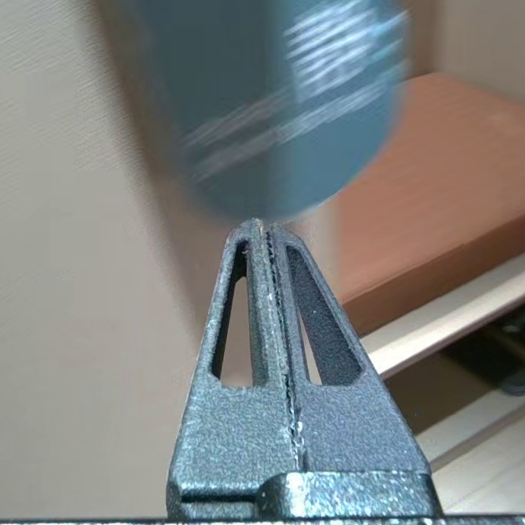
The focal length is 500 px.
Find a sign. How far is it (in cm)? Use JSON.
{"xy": [267, 91], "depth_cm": 15.6}
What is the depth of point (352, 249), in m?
0.638
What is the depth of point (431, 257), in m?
0.610
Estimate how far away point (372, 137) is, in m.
0.181
